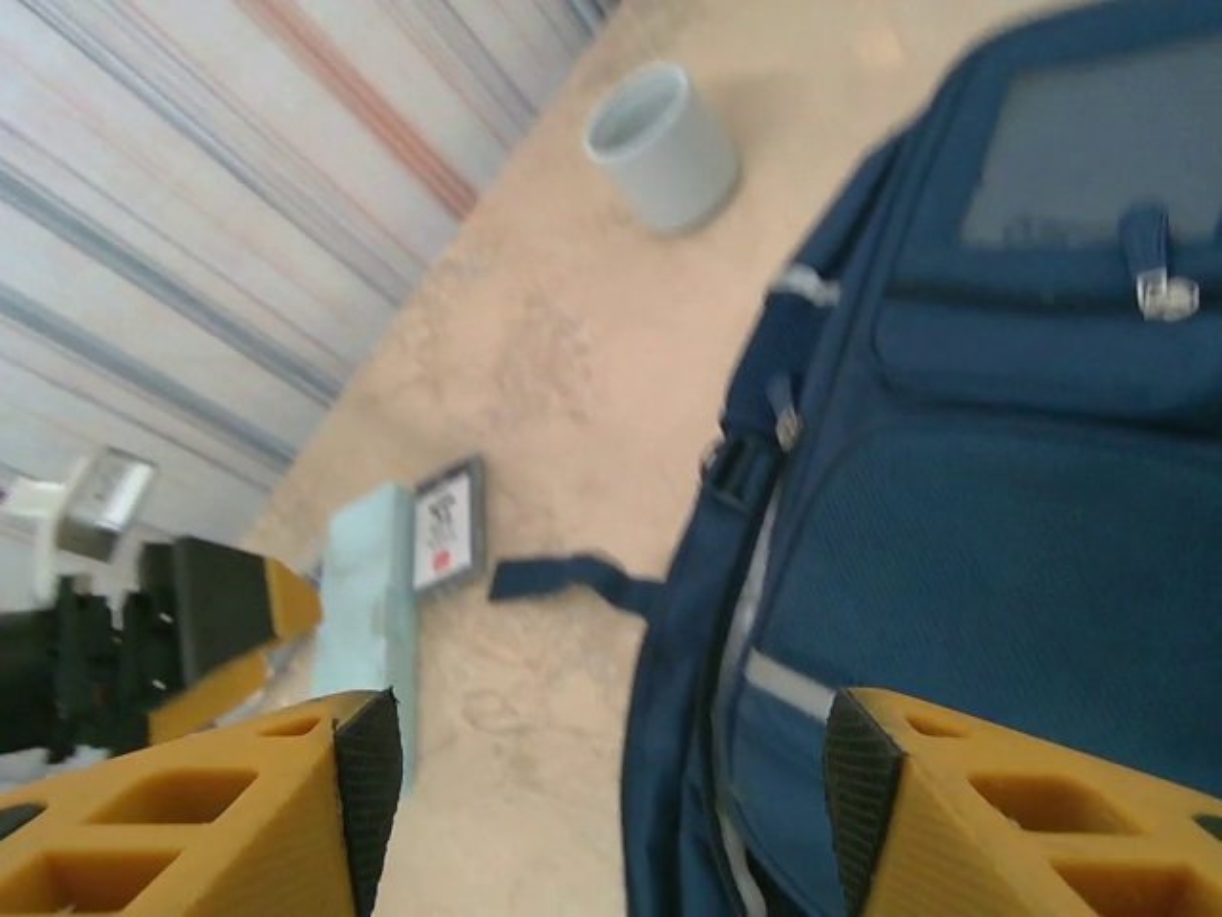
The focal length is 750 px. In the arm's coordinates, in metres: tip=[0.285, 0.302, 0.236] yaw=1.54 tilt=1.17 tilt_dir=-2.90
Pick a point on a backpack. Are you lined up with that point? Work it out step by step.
Backpack: at (957, 511)
Where the gripper would land if lowered vertically: (985, 892)
Offset right in the image ≈ 0.033 m, ignoring height (the point only appears left of the landing spot because of the viewpoint)
Offset up in the image ≈ 0.093 m
Image right, in the arm's axes = (cos(yaw), sin(yaw)) = (cos(1.54), sin(1.54)) = (0.031, 1.000)
Image up, in the arm's axes = (-sin(yaw), cos(yaw)) = (-1.000, 0.031)
Move = offset right × image right + offset up × image up = 0.033 × (0.031, 1.000) + 0.093 × (-1.000, 0.031) = (-0.092, 0.036) m
New position = tip + move = (0.285, 0.302) + (-0.092, 0.036) = (0.193, 0.338) m
Length of the move = √((-0.092)² + 0.036²) = 0.099 m
Lined up (within 0.02 m)? 0.099 ≥ 0.02, so no
